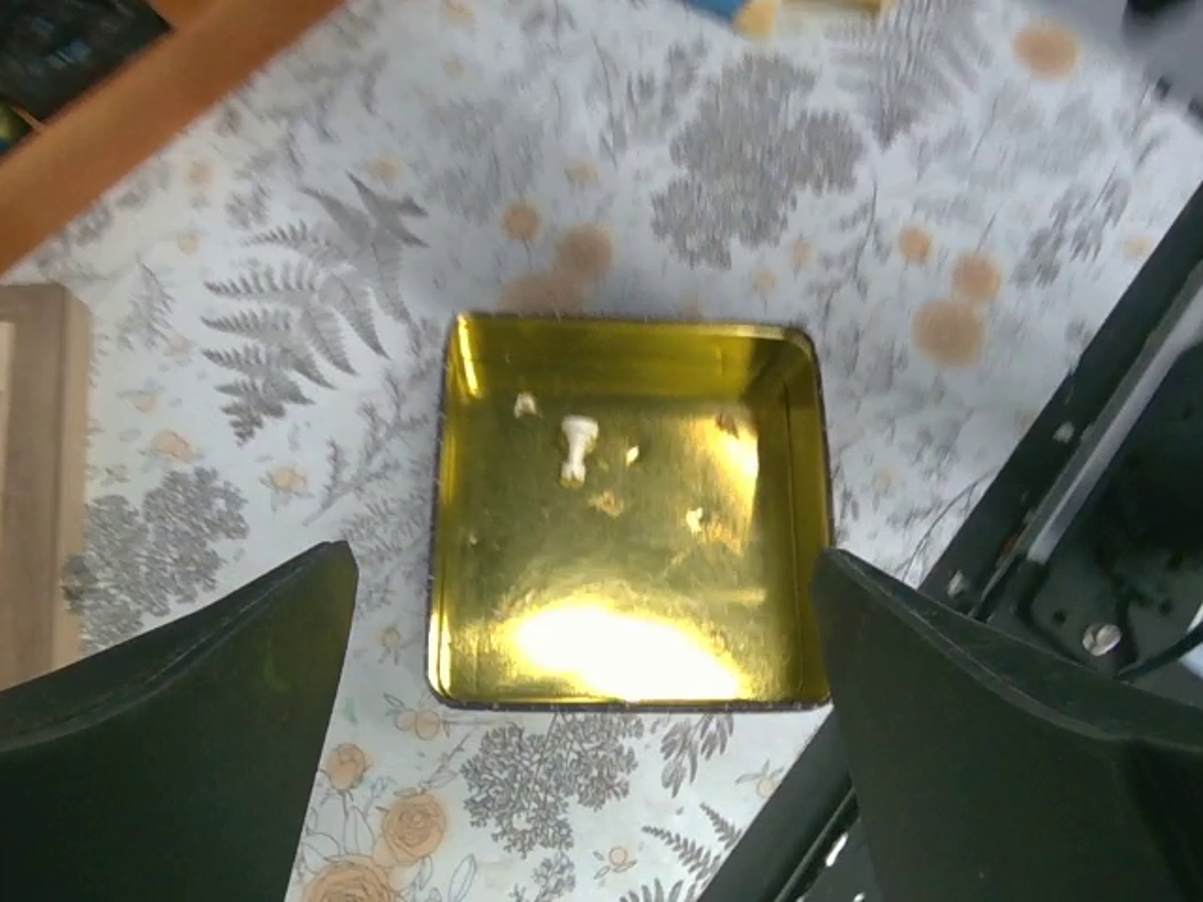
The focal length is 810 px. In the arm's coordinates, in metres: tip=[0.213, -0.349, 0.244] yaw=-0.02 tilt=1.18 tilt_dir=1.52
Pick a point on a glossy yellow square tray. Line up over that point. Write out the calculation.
Glossy yellow square tray: pixel (619, 581)
Where the gripper would land: (548, 655)
Error right in the image ≈ 0.033 m
Error up in the image ≈ 0.035 m
Image right, in the arm's axes = (cos(yaw), sin(yaw)) = (cos(-0.02), sin(-0.02)) = (1.000, -0.020)
Image up, in the arm's axes = (-sin(yaw), cos(yaw)) = (0.020, 1.000)
Move = error right × image right + error up × image up = 0.033 × (1.000, -0.020) + 0.035 × (0.020, 1.000) = (0.034, 0.034) m
Goal = tip + move = (0.213, -0.349) + (0.034, 0.034) = (0.247, -0.315) m
Length of the move = √(0.034² + 0.034²) = 0.048 m
Lined up before the move (within 0.02 m)? 0.048 ≥ 0.02, so no
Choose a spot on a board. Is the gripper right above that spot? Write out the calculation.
Board: pixel (21, 324)
Where the gripper would land: (548, 655)
Error right in the image ≈ -0.249 m
Error up in the image ≈ 0.145 m
Image right, in the arm's axes = (cos(yaw), sin(yaw)) = (cos(-0.02), sin(-0.02)) = (1.000, -0.020)
Image up, in the arm's axes = (-sin(yaw), cos(yaw)) = (0.020, 1.000)
Move = error right × image right + error up × image up = -0.249 × (1.000, -0.020) + 0.145 × (0.020, 1.000) = (-0.246, 0.150) m
Goal = tip + move = (0.213, -0.349) + (-0.246, 0.150) = (-0.033, -0.199) m
Length of the move = √((-0.246)² + 0.150²) = 0.288 m
Lined up (within 0.02 m)? 0.288 ≥ 0.02, so no
